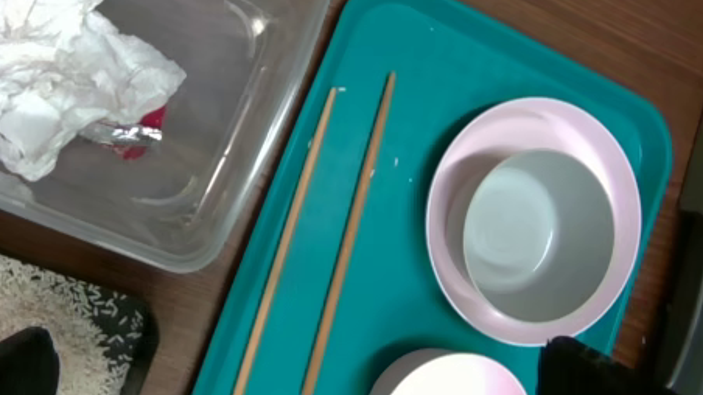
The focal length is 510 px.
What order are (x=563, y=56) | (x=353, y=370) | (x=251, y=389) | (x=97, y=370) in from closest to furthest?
(x=97, y=370) → (x=251, y=389) → (x=353, y=370) → (x=563, y=56)

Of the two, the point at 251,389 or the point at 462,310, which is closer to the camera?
the point at 251,389

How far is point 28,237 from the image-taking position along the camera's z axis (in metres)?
0.302

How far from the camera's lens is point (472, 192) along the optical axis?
0.375 m

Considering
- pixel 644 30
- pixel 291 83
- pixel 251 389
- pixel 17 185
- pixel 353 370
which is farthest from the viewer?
pixel 644 30

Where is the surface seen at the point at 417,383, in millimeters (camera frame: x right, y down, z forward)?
(46, 133, 374)

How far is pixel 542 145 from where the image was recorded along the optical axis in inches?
16.24

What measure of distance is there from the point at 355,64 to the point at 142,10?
15.1 cm

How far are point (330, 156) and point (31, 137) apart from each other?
18.9 cm

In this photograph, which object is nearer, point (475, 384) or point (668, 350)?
point (475, 384)

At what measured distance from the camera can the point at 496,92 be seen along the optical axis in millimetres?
403

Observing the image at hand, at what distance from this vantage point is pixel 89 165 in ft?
1.009

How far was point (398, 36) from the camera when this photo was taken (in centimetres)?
37.6

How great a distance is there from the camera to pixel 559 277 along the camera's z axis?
403mm

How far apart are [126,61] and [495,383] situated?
32.4 centimetres

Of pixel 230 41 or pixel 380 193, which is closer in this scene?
pixel 230 41

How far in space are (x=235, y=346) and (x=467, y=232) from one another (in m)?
0.188

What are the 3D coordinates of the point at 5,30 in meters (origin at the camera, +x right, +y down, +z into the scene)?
(-0.187, -0.090, 0.250)

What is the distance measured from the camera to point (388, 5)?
0.372m

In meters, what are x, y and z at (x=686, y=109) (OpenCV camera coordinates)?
(0.290, -0.077, 0.464)

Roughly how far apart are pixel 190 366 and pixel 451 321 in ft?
0.636

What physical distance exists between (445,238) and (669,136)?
0.720ft

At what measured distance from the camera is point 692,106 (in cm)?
46.5
